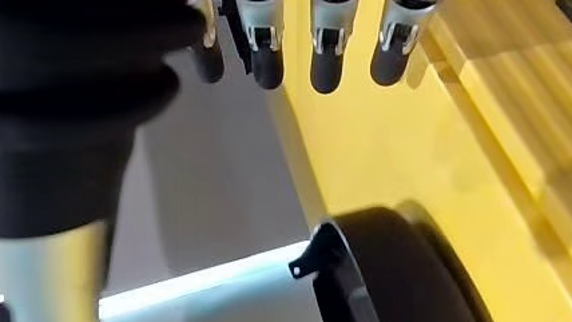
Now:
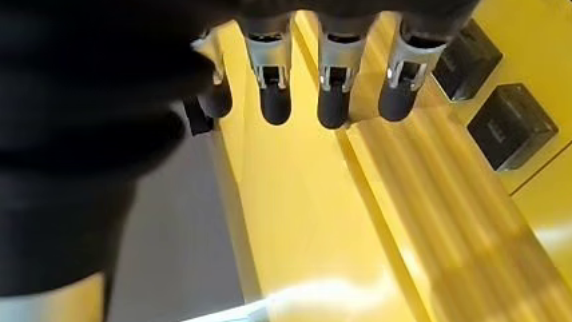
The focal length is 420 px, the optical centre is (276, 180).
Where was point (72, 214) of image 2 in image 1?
on the gripper
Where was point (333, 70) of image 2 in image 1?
moved
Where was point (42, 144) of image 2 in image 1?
on the gripper
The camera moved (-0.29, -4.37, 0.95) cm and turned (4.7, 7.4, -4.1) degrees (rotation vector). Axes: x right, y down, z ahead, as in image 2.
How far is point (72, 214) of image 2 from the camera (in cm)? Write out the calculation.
In image 1: it moves with the camera, so can't triangulate
Depth: about 6.1 cm
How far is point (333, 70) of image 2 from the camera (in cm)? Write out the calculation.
In image 1: it moved, so can't triangulate
Depth: about 15.9 cm
